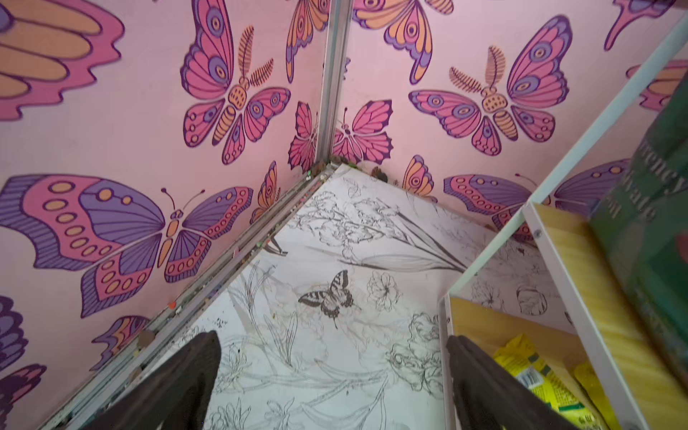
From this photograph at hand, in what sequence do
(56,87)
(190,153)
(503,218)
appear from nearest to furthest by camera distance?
(56,87), (190,153), (503,218)

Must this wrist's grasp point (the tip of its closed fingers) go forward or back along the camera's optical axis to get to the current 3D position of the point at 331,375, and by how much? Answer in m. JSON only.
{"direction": "forward", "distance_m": 0.200}

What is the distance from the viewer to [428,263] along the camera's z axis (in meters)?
0.430

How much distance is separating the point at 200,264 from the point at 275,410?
9.57 inches

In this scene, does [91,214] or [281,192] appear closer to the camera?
[91,214]

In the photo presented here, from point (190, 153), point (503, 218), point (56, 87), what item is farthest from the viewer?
point (503, 218)

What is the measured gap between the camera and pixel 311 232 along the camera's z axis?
44.4 centimetres

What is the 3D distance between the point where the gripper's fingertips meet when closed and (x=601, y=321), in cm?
17.6

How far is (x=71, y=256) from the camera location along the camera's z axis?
0.233m

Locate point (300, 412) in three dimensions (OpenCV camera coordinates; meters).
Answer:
(-0.036, 0.210, 0.268)

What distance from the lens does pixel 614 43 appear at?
1.063 ft

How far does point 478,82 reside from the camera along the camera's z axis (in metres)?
0.418

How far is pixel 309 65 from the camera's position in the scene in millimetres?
452

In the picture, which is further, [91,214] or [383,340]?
[383,340]

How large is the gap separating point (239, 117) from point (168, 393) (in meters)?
0.347

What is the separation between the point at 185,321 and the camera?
32.0 centimetres

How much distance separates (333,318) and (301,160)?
35.8cm

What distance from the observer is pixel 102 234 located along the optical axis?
0.821ft

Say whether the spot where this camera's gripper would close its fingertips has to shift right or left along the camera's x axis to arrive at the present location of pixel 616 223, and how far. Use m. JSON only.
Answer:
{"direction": "right", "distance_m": 0.202}

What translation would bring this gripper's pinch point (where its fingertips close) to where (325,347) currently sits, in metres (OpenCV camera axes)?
(-0.010, 0.117, 0.221)

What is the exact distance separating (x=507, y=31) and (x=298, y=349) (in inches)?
20.77

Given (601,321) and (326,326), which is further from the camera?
(326,326)

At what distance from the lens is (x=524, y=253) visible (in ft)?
1.535

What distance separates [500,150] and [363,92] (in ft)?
0.961

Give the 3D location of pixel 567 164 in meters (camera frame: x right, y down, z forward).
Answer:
(0.197, -0.037, 0.202)

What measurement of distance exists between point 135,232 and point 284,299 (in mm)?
200

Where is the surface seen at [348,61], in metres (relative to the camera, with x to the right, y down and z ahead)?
(0.033, -0.295, 0.508)
